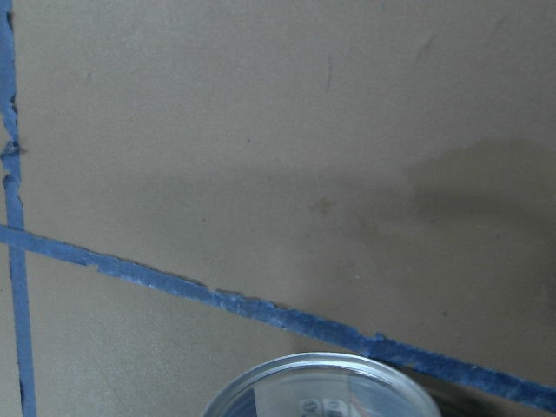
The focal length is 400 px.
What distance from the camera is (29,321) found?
0.677 ft

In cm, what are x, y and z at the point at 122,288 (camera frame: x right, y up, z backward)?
(-7.1, -3.6, -18.3)

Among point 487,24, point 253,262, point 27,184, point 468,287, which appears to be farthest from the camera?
point 27,184

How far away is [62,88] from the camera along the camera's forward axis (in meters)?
0.165

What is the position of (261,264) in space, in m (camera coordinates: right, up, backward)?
(-0.006, -0.022, -0.160)

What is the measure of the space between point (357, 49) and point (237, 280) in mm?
97

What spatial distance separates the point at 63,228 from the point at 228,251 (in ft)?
0.266

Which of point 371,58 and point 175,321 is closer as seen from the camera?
point 371,58

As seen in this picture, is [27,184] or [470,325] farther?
[27,184]

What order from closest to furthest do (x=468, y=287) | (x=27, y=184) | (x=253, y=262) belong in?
(x=468, y=287) → (x=253, y=262) → (x=27, y=184)

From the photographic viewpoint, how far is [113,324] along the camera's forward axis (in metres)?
0.190

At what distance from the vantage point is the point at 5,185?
18.8 centimetres

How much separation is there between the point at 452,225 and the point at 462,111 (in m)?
0.037

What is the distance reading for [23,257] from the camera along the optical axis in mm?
196

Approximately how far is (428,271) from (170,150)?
0.107 m

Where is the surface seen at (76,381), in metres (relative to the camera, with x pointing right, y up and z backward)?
(-0.104, -0.089, -0.208)

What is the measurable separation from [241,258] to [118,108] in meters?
0.077

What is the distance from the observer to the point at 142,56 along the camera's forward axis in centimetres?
15.2

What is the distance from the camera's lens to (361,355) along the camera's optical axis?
0.515 ft

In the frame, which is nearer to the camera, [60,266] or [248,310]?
[248,310]

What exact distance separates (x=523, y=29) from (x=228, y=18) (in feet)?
0.301

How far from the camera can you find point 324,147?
0.462 ft

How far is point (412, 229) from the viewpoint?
0.139m
